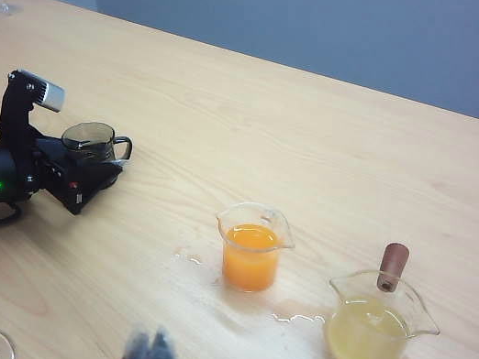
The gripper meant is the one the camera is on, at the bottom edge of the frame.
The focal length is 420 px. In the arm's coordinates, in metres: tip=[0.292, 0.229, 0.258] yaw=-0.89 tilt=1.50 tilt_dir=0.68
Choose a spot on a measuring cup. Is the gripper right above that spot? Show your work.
Measuring cup: at (88, 141)
Going straight down, the gripper lands: below the picture
Error right in the picture ≈ -0.108 m
Error up in the picture ≈ 0.335 m
Picture right, in the arm's axes = (cos(yaw), sin(yaw)) = (cos(-0.89), sin(-0.89)) = (0.629, -0.777)
Picture up, in the arm's axes = (-sin(yaw), cos(yaw)) = (0.777, 0.629)
Move = error right · picture right + error up · picture up = -0.108 · (0.629, -0.777) + 0.335 · (0.777, 0.629) = (0.192, 0.295) m
New position = tip + move = (0.292, 0.229) + (0.192, 0.295) = (0.484, 0.524) m
Distance to move = √(0.192² + 0.295²) = 0.352 m
Lined up (within 0.02 m)? 0.352 ≥ 0.02, so no
